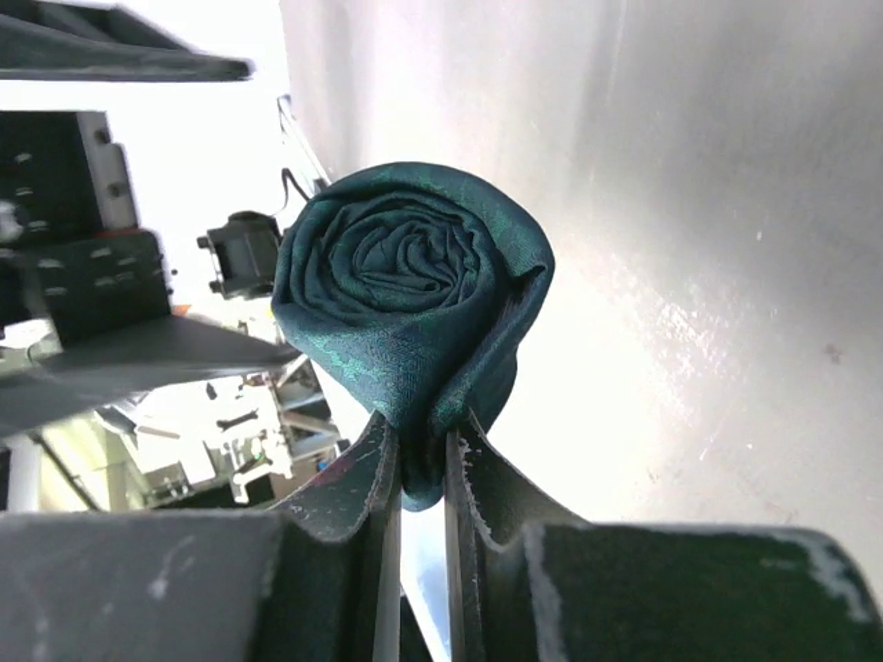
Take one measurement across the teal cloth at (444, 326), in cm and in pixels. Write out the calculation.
Actual span: about 7.5 cm
Edges: (341, 181), (502, 407)
Span in the image = sqrt((502 - 341)^2 + (407 - 181)^2) = 277 px
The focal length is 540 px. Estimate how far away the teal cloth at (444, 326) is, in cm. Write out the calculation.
Distance from the camera = focal length * actual span / span in the image = 540 * 7.5 / 277 = 14.6 cm
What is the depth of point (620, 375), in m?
0.236
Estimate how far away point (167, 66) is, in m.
0.151
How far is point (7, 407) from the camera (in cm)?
17.5
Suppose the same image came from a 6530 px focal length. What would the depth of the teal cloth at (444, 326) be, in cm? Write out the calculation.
Distance from the camera = focal length * actual span / span in the image = 6530 * 7.5 / 277 = 176.8 cm
